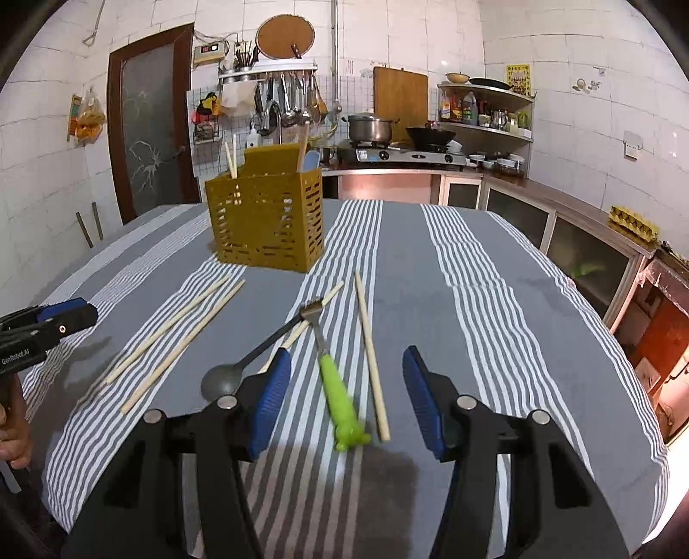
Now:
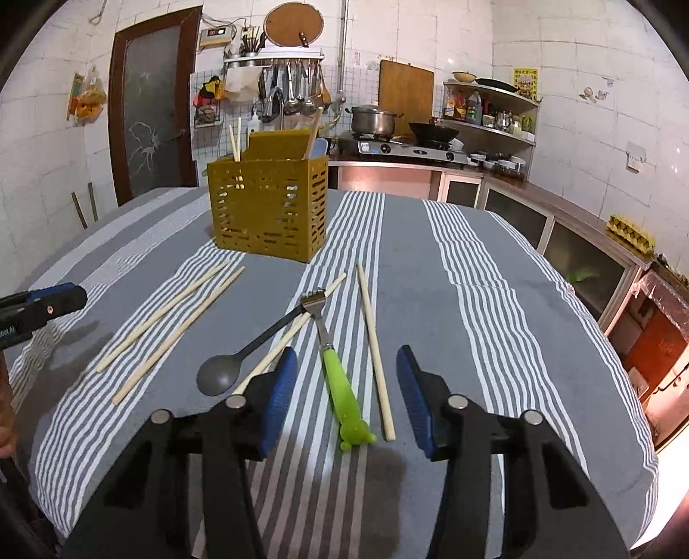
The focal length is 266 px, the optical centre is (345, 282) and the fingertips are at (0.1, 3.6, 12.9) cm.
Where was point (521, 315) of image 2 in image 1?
[519, 313]
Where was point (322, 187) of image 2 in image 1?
[316, 198]
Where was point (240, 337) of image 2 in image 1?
[241, 347]
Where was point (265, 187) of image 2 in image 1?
[262, 202]
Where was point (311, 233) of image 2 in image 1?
[308, 244]
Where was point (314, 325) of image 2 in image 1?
[312, 333]
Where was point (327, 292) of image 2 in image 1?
[325, 300]
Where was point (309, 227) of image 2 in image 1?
[306, 238]
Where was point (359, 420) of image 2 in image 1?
[354, 422]
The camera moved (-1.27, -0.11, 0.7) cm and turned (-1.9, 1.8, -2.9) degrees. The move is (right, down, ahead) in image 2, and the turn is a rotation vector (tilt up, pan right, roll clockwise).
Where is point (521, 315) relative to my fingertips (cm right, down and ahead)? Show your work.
Same point in image 1: (519, 313)
Lens distortion: too large to triangulate
Depth by eye ≈ 25.3 cm
Right of the camera ≈ 20.2 cm
Down from the camera ≈ 3.9 cm
From the fingertips = (right, down, depth) − fingertips = (20.2, 3.9, 25.3) − (0.1, 3.6, 12.9) = (20.1, 0.3, 12.4) cm
Between the fingers? no
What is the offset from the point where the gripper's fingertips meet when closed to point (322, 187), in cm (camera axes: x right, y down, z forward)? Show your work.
Same point in image 1: (316, 198)
Lens distortion: small
With the camera's turn undone = (316, 198) rotated by (1.9, -1.8, 2.9) degrees = (312, 186)
Parallax in x = 312 − 322 = -10 px
Pixels from centre = 312 − 345 = -33 px
Depth = (focal length × move right − pixels from centre × move ahead) ÷ parallax = (266 × (-1.27) − (-33) × 0.7) ÷ (-10) = (-337.82 − (-23.1)) ÷ (-10) = -314.72 ÷ (-10) = 31.5 cm
Right of the camera ≈ -2.8 cm
Down from the camera ≈ -11.8 cm
From the fingertips = (right, down, depth) − fingertips = (-2.8, -11.8, 31.5) − (0.1, 3.6, 12.9) = (-2.9, -15.4, 18.6) cm
Between the fingers? no
